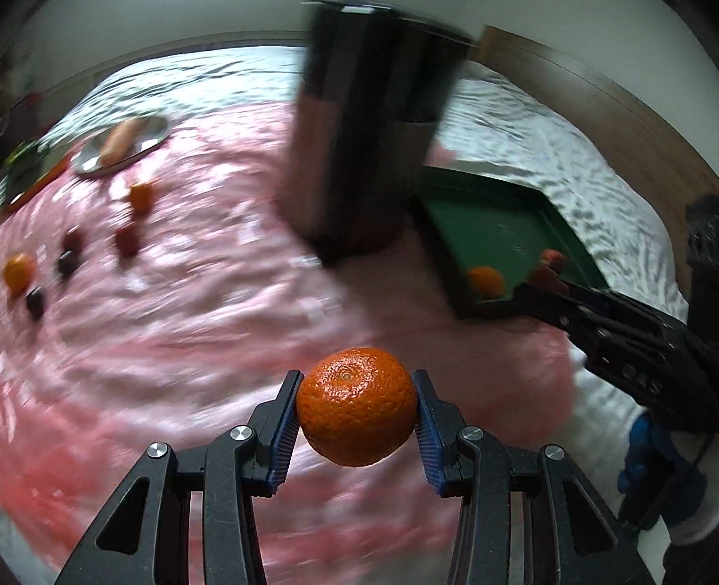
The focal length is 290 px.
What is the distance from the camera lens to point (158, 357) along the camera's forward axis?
0.159 m

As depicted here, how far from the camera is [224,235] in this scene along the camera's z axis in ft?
0.789

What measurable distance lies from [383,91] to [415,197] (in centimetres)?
17.2

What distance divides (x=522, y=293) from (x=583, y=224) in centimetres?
50.1

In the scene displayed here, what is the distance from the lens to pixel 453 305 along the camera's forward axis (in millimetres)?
262

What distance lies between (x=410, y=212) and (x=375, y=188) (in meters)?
0.115

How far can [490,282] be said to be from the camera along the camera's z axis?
0.251 metres

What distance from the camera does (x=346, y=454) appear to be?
0.085 metres

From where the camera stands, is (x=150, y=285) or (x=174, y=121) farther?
(x=174, y=121)

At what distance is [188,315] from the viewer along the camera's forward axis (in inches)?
7.29

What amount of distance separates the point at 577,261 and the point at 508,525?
48.3cm

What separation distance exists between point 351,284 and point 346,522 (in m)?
0.184

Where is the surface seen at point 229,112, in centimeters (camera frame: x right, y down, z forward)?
(-22.1, -31.2, 39.2)

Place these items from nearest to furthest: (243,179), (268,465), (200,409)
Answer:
(268,465) < (200,409) < (243,179)

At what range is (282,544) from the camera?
0.350ft

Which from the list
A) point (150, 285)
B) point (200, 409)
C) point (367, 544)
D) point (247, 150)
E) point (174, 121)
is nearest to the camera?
point (367, 544)

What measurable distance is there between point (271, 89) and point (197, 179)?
37.6 centimetres

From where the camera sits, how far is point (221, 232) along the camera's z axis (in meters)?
0.242

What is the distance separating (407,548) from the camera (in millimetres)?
116

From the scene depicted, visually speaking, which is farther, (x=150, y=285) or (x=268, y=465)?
(x=150, y=285)

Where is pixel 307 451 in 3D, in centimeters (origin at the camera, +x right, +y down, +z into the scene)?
(-2.9, 9.0, 14.5)

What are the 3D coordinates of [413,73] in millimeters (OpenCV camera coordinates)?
(34, -137, 141)

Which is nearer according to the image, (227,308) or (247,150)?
(227,308)
